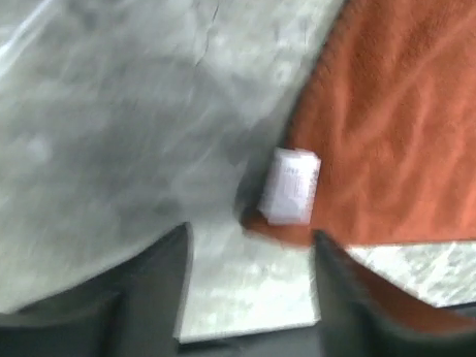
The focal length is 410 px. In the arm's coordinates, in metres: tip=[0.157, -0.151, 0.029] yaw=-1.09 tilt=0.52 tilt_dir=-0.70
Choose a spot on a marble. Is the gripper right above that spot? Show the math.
Marble: at (121, 76)
Going straight down, the gripper lands at: (229, 204)
Gap right in the image ≈ -0.030 m
Gap up in the image ≈ 0.061 m
Image right, in the arm's axes = (cos(yaw), sin(yaw)) = (cos(-1.09), sin(-1.09)) = (0.462, -0.887)
Image up, in the arm's axes = (-sin(yaw), cos(yaw)) = (0.887, 0.462)
Move = gap right × image right + gap up × image up = -0.030 × (0.462, -0.887) + 0.061 × (0.887, 0.462) = (0.040, 0.055) m
Target = tip + move = (0.157, -0.151) + (0.040, 0.055) = (0.197, -0.096) m
Length of the move = √(0.040² + 0.055²) = 0.068 m
Lined up (within 0.02 m)? 0.068 ≥ 0.02, so no
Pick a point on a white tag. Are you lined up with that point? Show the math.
White tag: at (286, 204)
Going straight down, the gripper lands at: (229, 204)
Gap right in the image ≈ 0.018 m
Gap up in the image ≈ 0.003 m
Image right, in the arm's axes = (cos(yaw), sin(yaw)) = (cos(-1.09), sin(-1.09)) = (0.462, -0.887)
Image up, in the arm's axes = (-sin(yaw), cos(yaw)) = (0.887, 0.462)
Move = gap right × image right + gap up × image up = 0.018 × (0.462, -0.887) + 0.003 × (0.887, 0.462) = (0.011, -0.015) m
Target = tip + move = (0.157, -0.151) + (0.011, -0.015) = (0.168, -0.166) m
Length of the move = √(0.011² + (-0.015)²) = 0.019 m
Lined up (within 0.02 m)? 0.019 < 0.02, so yes
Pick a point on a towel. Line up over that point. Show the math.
Towel: at (447, 109)
Going straight down, the gripper lands at: (229, 204)
Gap right in the image ≈ 0.105 m
Gap up in the image ≈ 0.021 m
Image right, in the arm's axes = (cos(yaw), sin(yaw)) = (cos(-1.09), sin(-1.09)) = (0.462, -0.887)
Image up, in the arm's axes = (-sin(yaw), cos(yaw)) = (0.887, 0.462)
Move = gap right × image right + gap up × image up = 0.105 × (0.462, -0.887) + 0.021 × (0.887, 0.462) = (0.067, -0.083) m
Target = tip + move = (0.157, -0.151) + (0.067, -0.083) = (0.224, -0.234) m
Length of the move = √(0.067² + (-0.083)²) = 0.107 m
Lined up before moving (within 0.02 m)? 0.107 ≥ 0.02, so no
